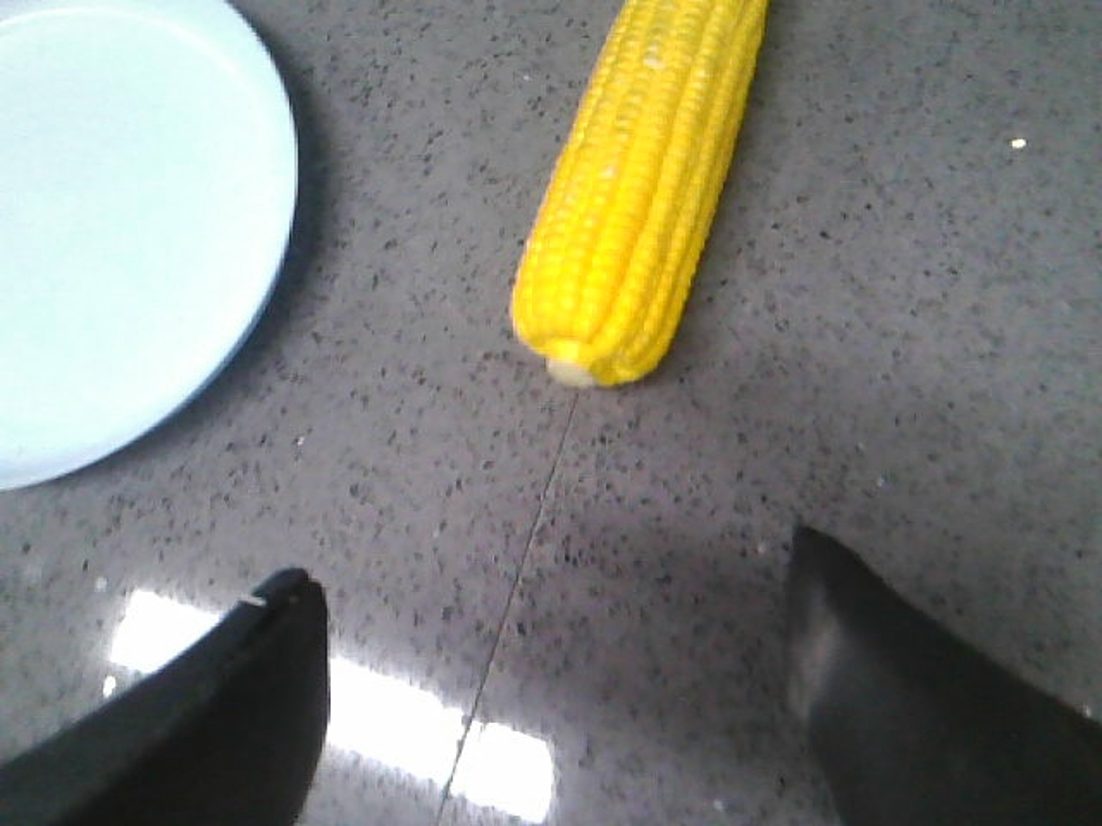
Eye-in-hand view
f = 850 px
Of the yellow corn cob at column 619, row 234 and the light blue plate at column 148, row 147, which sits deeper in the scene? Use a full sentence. As for the yellow corn cob at column 619, row 234 and the light blue plate at column 148, row 147, the farther away is the light blue plate.
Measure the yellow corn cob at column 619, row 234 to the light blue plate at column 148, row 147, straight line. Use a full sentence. The 3D distance between the yellow corn cob at column 619, row 234 and the light blue plate at column 148, row 147 comes to 172 mm.
